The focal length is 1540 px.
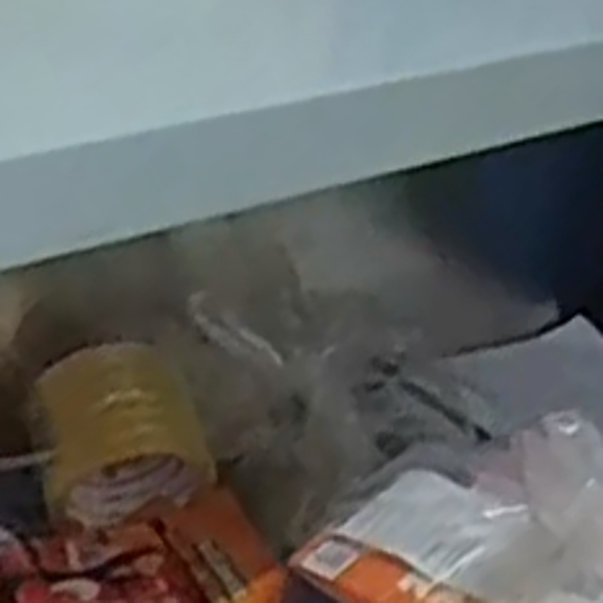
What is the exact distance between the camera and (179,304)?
0.967 m

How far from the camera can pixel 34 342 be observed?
3.020 feet

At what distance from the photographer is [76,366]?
2.932ft

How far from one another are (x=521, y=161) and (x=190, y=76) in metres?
0.592

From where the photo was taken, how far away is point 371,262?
135.6cm

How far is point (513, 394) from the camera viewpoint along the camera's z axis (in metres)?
1.229

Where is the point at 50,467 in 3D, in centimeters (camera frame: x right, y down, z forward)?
(-14.4, 9.5, 88.7)

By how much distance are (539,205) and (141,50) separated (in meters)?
0.651

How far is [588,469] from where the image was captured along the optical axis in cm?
63.9

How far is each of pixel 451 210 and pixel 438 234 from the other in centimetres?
2.4

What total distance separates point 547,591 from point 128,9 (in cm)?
36.2

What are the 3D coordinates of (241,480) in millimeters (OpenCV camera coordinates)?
(-36, 110, 950)

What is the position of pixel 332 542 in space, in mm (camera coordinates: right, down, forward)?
(16, 124, 790)

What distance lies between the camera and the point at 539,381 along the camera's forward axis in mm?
1214

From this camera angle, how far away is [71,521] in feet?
2.907

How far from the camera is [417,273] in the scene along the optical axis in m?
1.347

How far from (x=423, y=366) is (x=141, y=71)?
33.4 cm

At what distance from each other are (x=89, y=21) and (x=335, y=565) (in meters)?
0.304
